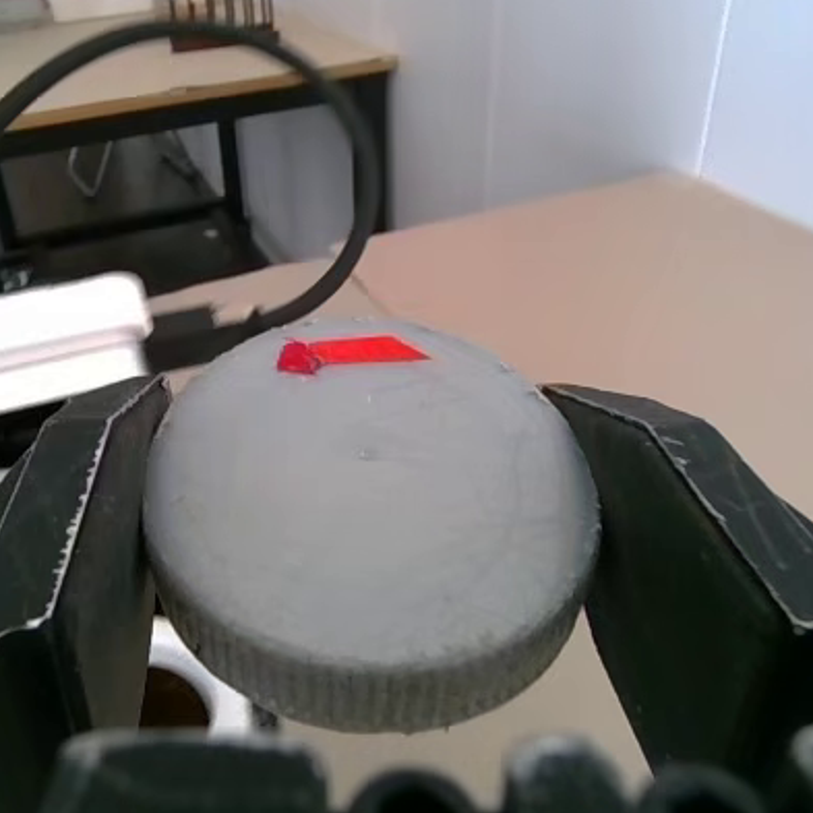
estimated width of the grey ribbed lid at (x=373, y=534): 4.5 cm
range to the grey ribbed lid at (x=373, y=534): 7.7 cm
